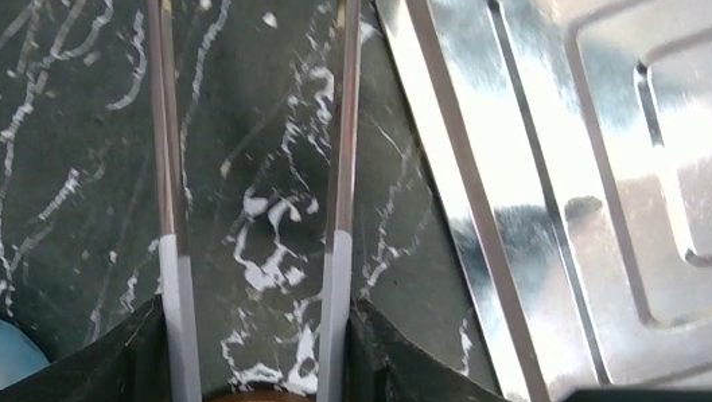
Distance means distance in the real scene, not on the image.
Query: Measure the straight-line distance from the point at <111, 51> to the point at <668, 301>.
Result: Approximately 24.8 cm.
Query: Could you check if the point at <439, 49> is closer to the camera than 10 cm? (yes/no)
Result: No.
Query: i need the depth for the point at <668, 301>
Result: Approximately 24.9 cm.
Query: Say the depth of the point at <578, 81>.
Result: Approximately 23.6 cm.
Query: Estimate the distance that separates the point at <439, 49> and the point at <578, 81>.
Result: Approximately 5.5 cm.
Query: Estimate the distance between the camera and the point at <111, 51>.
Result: Approximately 23.1 cm.
